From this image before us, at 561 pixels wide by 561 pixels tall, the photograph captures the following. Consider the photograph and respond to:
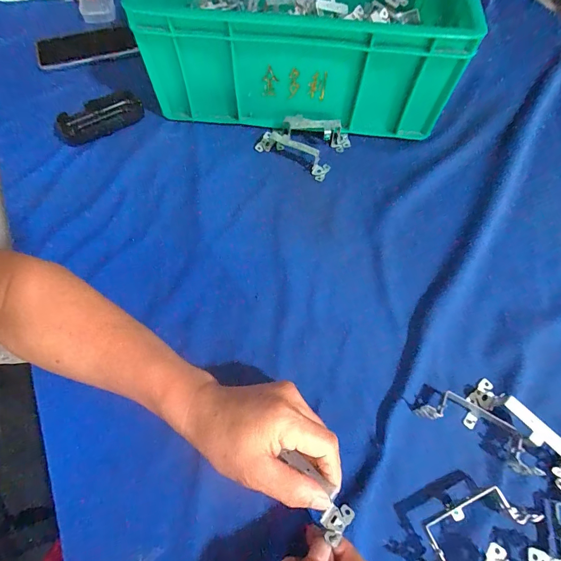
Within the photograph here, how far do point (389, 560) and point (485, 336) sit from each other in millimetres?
230

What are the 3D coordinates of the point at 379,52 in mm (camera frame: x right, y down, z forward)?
(113, -259, 381)

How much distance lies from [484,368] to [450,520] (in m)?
0.144

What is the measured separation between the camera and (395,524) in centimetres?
28.6

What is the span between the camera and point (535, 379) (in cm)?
33.9

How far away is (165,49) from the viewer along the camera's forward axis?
1.289 ft

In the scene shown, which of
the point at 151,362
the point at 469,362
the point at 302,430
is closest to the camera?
the point at 302,430

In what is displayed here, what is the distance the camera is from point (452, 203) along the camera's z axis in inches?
16.94

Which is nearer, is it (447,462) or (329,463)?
(329,463)

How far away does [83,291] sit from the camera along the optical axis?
312 millimetres

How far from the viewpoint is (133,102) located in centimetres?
46.7

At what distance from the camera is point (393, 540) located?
28.1cm

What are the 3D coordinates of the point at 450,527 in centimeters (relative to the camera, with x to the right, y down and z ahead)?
(14.5, 21.1, 28.6)

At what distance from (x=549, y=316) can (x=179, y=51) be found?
0.519 metres

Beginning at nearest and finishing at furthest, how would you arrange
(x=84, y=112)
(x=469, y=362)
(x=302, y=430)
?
(x=302, y=430)
(x=469, y=362)
(x=84, y=112)

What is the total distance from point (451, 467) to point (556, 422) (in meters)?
0.115

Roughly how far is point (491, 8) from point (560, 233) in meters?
0.506

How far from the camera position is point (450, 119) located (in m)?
0.504

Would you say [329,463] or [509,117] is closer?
[329,463]

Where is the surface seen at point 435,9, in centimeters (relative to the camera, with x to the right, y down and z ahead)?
(22.2, -39.0, 48.1)

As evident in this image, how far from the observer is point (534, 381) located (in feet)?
1.110

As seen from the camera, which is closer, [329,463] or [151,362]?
[329,463]

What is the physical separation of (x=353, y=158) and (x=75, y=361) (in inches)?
16.41
